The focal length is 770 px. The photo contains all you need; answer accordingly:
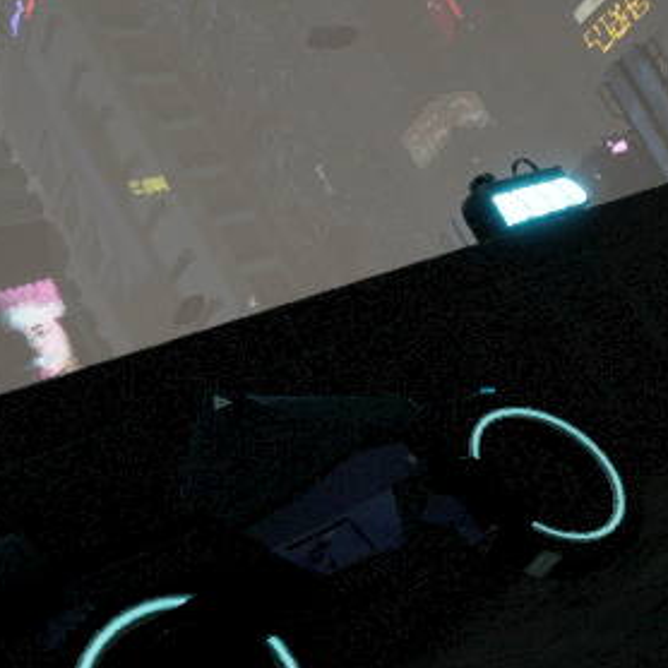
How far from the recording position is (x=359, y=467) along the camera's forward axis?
128 inches

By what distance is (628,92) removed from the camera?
46801 millimetres

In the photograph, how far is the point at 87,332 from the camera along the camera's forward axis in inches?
2507

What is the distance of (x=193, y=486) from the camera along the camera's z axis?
3.00 meters

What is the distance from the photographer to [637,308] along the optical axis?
612 cm

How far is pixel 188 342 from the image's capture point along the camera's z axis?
13.0 ft

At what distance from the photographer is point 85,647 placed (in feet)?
7.45

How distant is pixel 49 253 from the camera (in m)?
64.4

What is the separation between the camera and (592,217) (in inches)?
263
